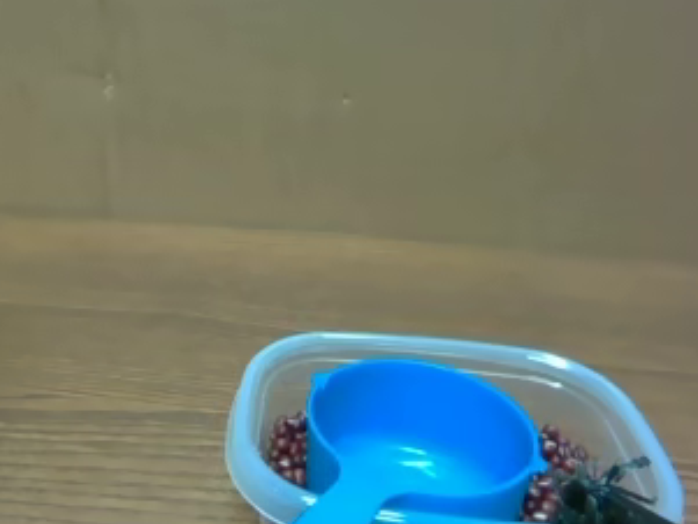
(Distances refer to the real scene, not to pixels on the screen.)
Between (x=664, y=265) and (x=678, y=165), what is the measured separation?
7.8 cm

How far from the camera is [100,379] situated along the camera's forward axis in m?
0.423

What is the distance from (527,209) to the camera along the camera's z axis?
0.639 metres

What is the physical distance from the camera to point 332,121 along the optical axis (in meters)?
0.603

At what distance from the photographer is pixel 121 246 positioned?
0.584 meters

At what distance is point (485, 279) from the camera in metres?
0.594

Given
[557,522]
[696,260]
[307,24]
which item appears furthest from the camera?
[696,260]

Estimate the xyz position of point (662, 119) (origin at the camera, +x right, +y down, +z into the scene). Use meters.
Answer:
(0.225, -0.106, 0.610)

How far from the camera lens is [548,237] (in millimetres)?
649

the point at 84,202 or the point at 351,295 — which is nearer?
the point at 351,295

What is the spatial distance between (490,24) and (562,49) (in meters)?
0.055

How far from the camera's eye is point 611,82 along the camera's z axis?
0.597 m

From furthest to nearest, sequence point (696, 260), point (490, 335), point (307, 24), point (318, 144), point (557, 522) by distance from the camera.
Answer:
point (696, 260)
point (318, 144)
point (307, 24)
point (490, 335)
point (557, 522)

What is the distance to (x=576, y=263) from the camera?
634 millimetres

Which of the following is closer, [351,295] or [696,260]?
[351,295]

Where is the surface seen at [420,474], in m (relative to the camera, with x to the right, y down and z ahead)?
(0.028, 0.089, 0.330)

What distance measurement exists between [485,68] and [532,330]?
0.200m

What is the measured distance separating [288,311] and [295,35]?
214mm

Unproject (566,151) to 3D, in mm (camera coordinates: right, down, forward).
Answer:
(162, -85, 619)

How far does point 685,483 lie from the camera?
0.408 metres

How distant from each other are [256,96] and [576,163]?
25.1cm

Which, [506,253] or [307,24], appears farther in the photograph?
[506,253]

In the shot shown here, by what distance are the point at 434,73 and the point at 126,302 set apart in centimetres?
28.9
